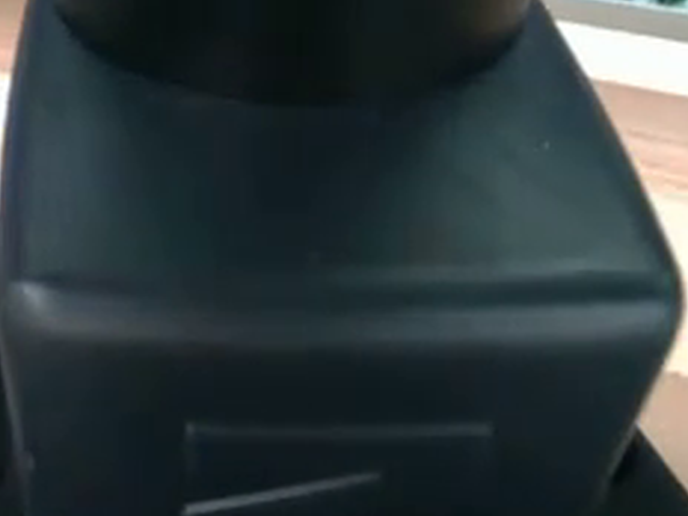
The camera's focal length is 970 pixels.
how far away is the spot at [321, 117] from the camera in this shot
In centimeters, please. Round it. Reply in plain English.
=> I'd estimate 6 cm.
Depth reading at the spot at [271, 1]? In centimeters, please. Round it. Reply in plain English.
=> Looks like 6 cm.
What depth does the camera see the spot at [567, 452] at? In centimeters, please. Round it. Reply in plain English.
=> The depth is 6 cm.
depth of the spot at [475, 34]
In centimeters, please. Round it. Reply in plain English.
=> I'd say 6 cm.
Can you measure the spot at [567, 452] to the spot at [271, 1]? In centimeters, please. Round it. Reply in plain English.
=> I'd say 3 cm.
